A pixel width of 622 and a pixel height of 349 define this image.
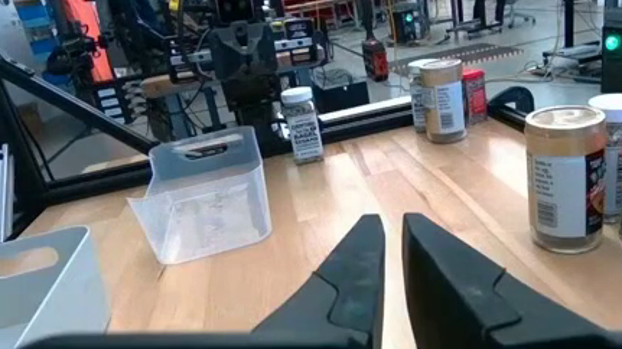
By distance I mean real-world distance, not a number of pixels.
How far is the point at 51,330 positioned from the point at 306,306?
1.063ft

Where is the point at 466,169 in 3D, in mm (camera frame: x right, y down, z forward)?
(192, -6, 568)

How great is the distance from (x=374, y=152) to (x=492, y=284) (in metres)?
0.620

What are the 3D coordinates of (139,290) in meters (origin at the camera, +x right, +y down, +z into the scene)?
(-0.163, 0.111, 0.464)

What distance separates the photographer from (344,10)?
4.260 metres

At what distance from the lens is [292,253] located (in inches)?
18.53

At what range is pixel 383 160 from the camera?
64.8 cm

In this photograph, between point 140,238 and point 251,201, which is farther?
point 140,238

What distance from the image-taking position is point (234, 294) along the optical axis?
16.74 inches

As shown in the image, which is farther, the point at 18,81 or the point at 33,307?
the point at 18,81

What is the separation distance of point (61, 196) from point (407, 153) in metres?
0.534

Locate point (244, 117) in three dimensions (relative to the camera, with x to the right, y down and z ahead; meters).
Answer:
(-0.101, -0.089, 0.737)

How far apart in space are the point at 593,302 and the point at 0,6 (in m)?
4.184

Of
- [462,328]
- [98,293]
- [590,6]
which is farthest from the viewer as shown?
[590,6]

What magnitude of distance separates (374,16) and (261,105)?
3.847 m

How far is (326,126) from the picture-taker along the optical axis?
812 mm

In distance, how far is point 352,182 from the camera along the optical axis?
599mm

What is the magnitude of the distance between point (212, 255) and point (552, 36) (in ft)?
15.057

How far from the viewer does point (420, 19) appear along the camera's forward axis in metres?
4.370

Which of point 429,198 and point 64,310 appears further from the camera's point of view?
point 429,198

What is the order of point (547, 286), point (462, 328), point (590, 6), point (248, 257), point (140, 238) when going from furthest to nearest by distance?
1. point (590, 6)
2. point (140, 238)
3. point (248, 257)
4. point (547, 286)
5. point (462, 328)

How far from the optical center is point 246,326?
1.253 ft

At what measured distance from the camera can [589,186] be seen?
0.354 metres
